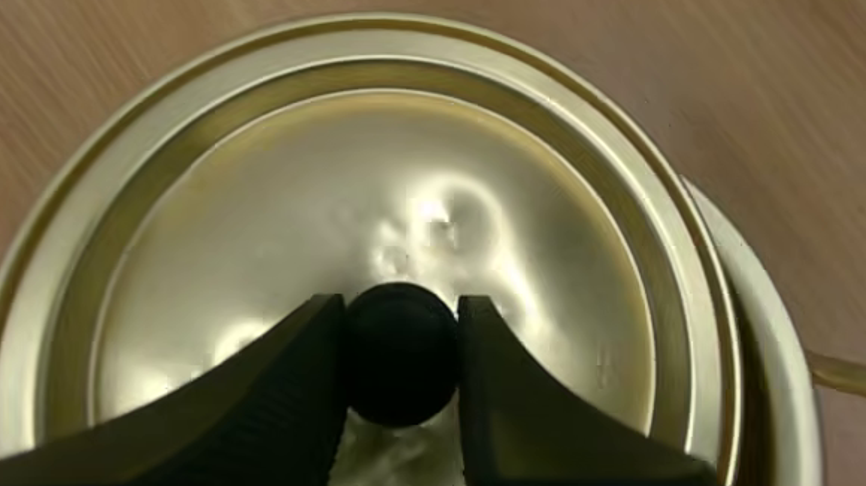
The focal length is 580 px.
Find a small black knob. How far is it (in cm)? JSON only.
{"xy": [402, 330], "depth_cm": 11.6}
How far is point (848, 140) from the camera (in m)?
0.26
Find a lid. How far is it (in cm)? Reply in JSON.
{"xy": [353, 152], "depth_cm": 14.2}
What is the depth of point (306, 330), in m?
0.10
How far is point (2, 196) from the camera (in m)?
0.21
